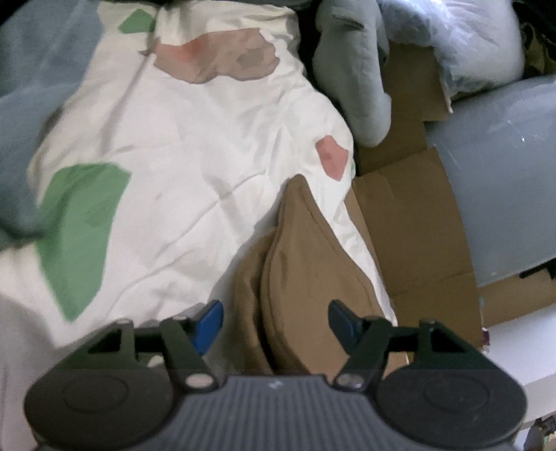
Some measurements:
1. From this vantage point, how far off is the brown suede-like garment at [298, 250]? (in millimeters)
210 mm
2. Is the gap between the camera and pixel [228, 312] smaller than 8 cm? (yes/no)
no
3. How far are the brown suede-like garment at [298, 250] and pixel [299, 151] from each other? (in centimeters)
11.1 cm
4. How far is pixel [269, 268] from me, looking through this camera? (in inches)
6.0 in
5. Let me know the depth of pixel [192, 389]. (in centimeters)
5.6 cm
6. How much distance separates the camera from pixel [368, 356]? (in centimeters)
7.0 cm
